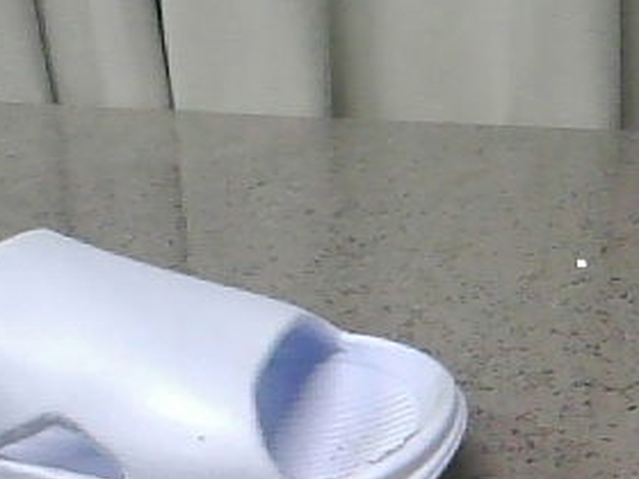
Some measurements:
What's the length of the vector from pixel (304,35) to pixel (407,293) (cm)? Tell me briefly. Just about 28.3 centimeters.
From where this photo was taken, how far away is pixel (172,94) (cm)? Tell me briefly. Somewhere near 69.6 centimeters.
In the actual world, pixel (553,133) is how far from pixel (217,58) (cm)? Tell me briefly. 20.1 centimeters
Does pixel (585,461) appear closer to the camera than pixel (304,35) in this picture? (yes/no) yes
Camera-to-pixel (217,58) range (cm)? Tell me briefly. 67.1 centimeters or so.
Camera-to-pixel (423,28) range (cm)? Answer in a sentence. The camera is 64.5 centimeters from pixel (423,28).
